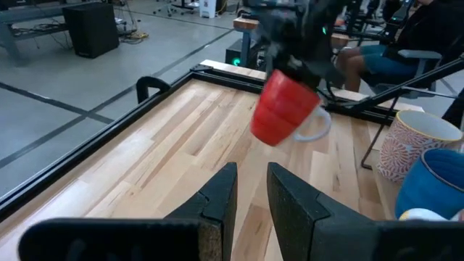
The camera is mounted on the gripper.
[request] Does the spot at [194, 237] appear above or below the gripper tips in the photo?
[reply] Below
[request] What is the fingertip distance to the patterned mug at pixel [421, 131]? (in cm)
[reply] Around 38.9 cm
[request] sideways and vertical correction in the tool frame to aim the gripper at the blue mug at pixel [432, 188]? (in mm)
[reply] 232 mm right, 105 mm down
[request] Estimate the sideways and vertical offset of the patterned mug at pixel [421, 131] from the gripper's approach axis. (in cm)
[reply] 28.8 cm right, 6.9 cm down
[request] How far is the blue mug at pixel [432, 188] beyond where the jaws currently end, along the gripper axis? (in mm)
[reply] Around 148 mm
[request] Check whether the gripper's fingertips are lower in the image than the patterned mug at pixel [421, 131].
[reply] Yes
